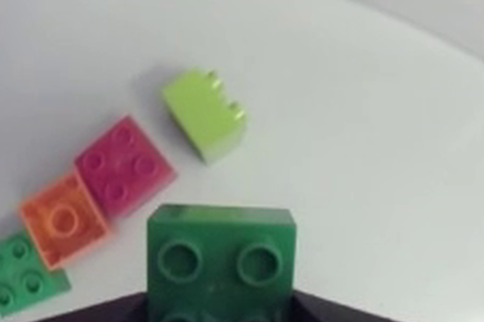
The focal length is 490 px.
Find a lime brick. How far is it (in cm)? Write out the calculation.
Pixel: (203, 114)
Edge pixels: (179, 131), (227, 95)
Size in pixels = sqrt((227 - 179)^2 + (131 - 95)^2) = 60 px
Physical size: about 2.3 cm
Distance from the camera = focal length * physical size / size in pixels = 490 * 2.3 / 60 = 18.8 cm
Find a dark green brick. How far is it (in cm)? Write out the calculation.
Pixel: (224, 278)
Edge pixels: (148, 281), (293, 281)
Size in pixels = 293 - 148 = 145 px
Physical size: about 2.9 cm
Distance from the camera = focal length * physical size / size in pixels = 490 * 2.9 / 145 = 9.8 cm
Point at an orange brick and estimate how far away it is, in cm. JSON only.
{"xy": [62, 216], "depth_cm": 19.7}
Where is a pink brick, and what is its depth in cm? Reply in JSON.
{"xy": [124, 165], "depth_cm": 19.7}
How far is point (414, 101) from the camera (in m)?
0.215
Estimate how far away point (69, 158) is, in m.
0.219
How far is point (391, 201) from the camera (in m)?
0.210
